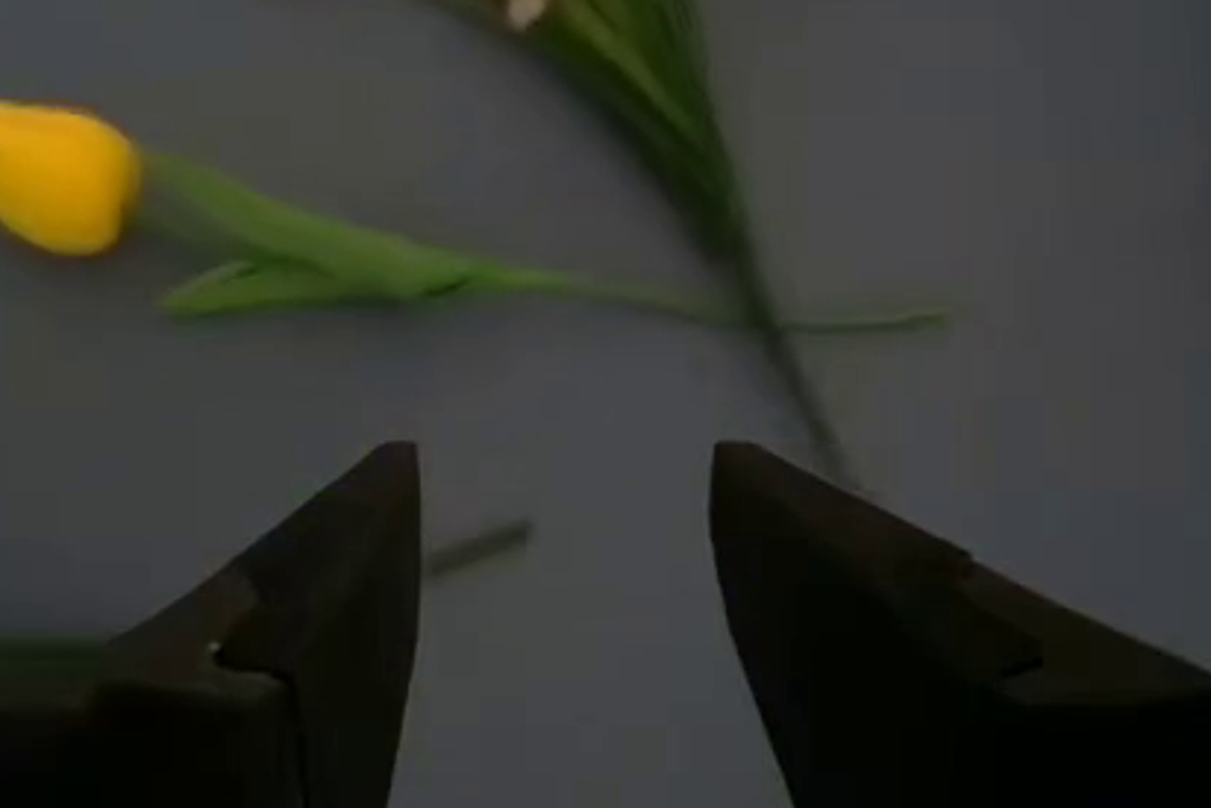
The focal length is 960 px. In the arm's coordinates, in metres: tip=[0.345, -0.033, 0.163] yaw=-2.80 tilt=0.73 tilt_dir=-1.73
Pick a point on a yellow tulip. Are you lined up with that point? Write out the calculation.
Yellow tulip: pixel (42, 174)
Where the gripper would land, going straight down: (287, 549)
Error right in the image ≈ -0.068 m
Error up in the image ≈ 0.083 m
Image right, in the arm's axes = (cos(yaw), sin(yaw)) = (cos(-2.80), sin(-2.80)) = (-0.942, -0.335)
Image up, in the arm's axes = (-sin(yaw), cos(yaw)) = (0.335, -0.942)
Move = error right * image right + error up * image up = -0.068 * (-0.942, -0.335) + 0.083 * (0.335, -0.942) = (0.092, -0.055) m
New position = tip + move = (0.345, -0.033) + (0.092, -0.055) = (0.437, -0.088) m
Length of the move = sqrt(0.092^2 + (-0.055)^2) = 0.107 m
Lined up (within 0.02 m)? 0.107 >= 0.02, so no
